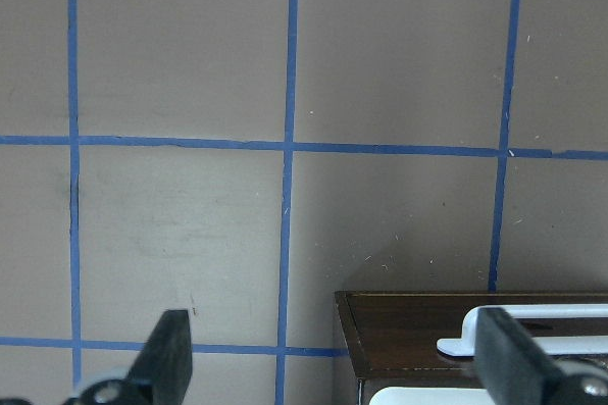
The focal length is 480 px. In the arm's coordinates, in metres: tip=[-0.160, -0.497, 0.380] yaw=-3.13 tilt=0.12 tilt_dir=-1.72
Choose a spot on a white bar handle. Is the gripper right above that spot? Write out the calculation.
White bar handle: pixel (595, 344)
Where the gripper would land: (311, 201)
Gap right in the picture ≈ 0.219 m
Gap up in the picture ≈ -0.099 m
Picture right, in the arm's axes = (cos(yaw), sin(yaw)) = (cos(-3.13), sin(-3.13)) = (-1.000, -0.012)
Picture up, in the arm's axes = (-sin(yaw), cos(yaw)) = (0.012, -1.000)
Move = gap right · picture right + gap up · picture up = 0.219 · (-1.000, -0.012) + (-0.099) · (0.012, -1.000) = (-0.220, 0.096) m
Goal = tip + move = (-0.160, -0.497) + (-0.220, 0.096) = (-0.380, -0.401) m
Distance to move = √((-0.220)² + 0.096²) = 0.240 m
Lined up (within 0.02 m)? 0.240 ≥ 0.02, so no
